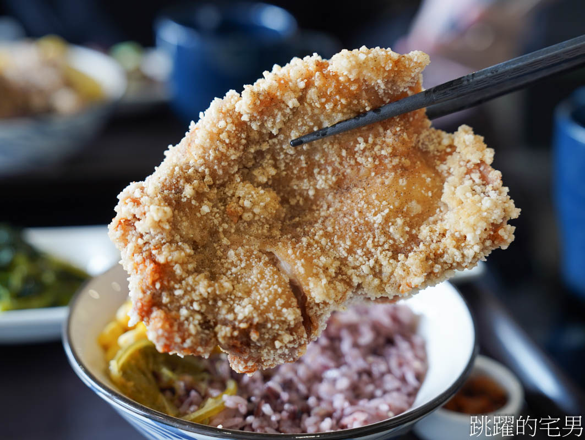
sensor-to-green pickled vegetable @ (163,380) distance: 38.2 cm
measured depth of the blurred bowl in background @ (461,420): 38.0 cm
